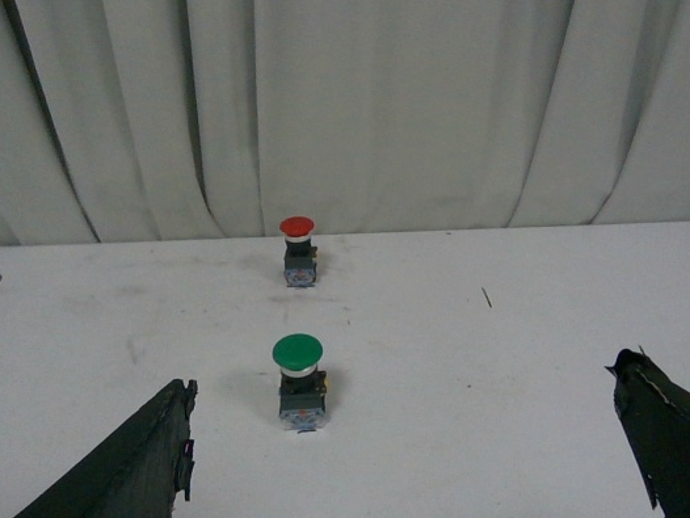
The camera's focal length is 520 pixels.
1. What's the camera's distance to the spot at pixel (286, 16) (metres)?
I'd say 0.546 m.
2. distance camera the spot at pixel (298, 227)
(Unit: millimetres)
About 580 mm.
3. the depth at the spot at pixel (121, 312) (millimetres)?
The camera is 575 mm from the spot at pixel (121, 312).
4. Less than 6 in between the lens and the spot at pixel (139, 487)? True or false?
true
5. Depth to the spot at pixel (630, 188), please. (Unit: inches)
26.8 in from the camera.
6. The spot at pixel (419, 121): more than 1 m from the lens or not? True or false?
false
